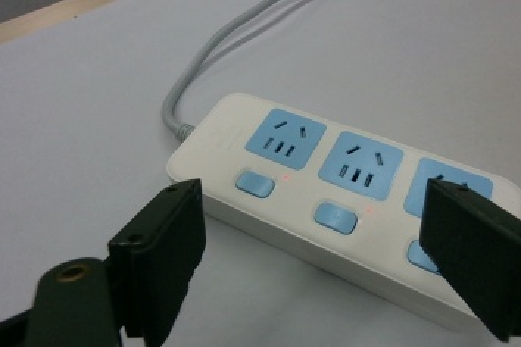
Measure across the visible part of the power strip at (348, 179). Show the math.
Real size ~ 7.2 cm
Edges: (315, 263), (367, 133)
Apparent size = sqrt((367 - 315)**2 + (263 - 133)**2) = 140 px
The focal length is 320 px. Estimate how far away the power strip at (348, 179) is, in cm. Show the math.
Depth = focal length * real size / apparent size = 320 * 7.2 / 140 = 16.5 cm
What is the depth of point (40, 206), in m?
0.188
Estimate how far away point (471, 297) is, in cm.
8.0
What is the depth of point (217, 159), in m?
0.165
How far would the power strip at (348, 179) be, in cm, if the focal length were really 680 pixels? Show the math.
Depth = focal length * real size / apparent size = 680 * 7.2 / 140 = 35.0 cm
